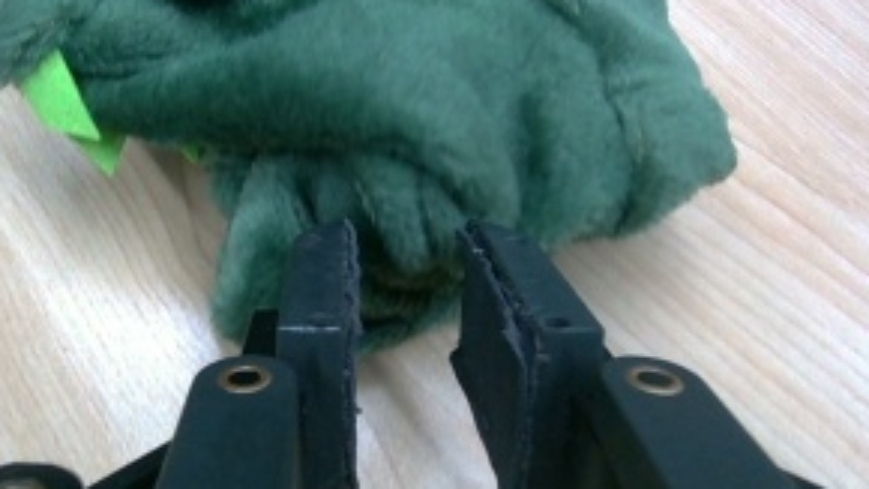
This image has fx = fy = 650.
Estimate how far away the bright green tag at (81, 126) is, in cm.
11.9
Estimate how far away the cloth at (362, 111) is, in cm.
12.5
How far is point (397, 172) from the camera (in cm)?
10.9
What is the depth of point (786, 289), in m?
0.158
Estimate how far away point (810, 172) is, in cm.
17.8
